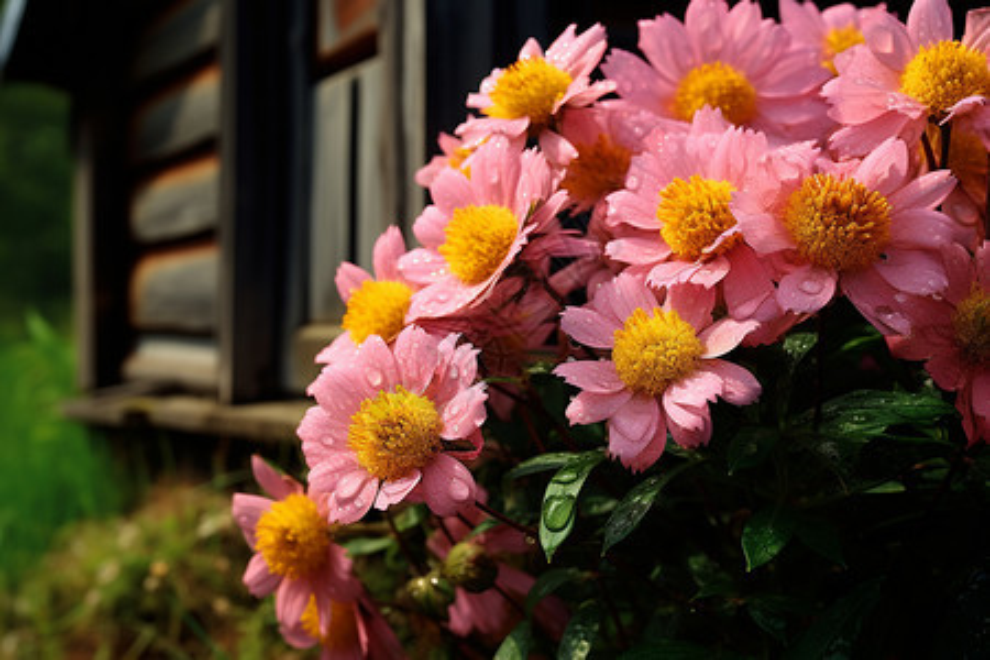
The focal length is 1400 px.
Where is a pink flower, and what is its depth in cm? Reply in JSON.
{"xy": [696, 218], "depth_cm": 51.5}
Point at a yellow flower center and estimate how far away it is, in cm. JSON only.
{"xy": [839, 223], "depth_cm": 49.8}
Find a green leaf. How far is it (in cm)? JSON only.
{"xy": [878, 412], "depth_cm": 50.6}
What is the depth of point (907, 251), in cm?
50.6
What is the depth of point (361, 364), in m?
0.549
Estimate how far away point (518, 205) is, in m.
0.560
